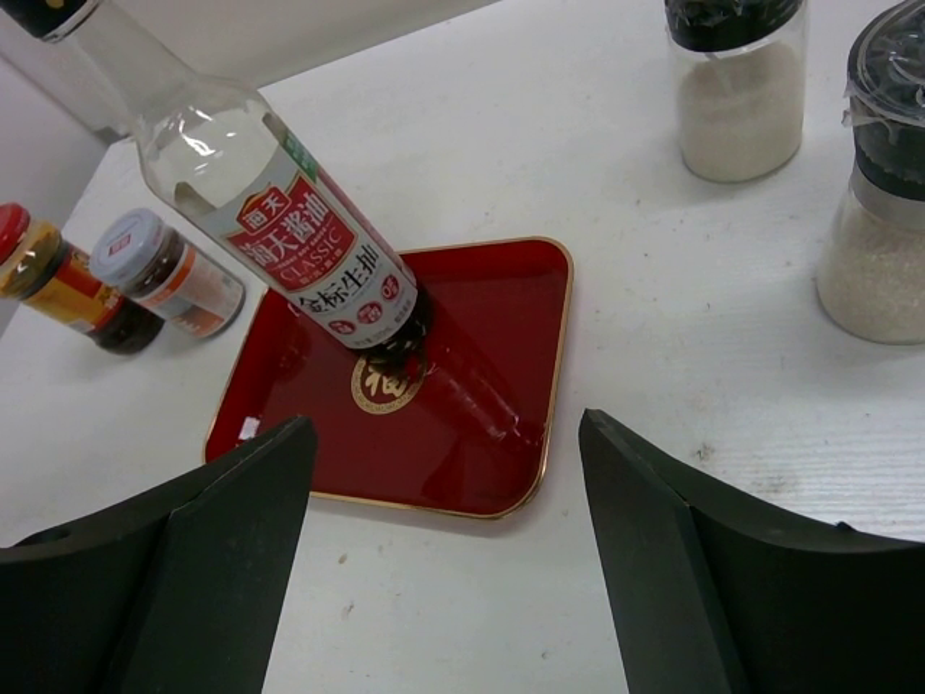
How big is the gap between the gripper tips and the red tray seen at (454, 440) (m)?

Approximately 0.173 meters.

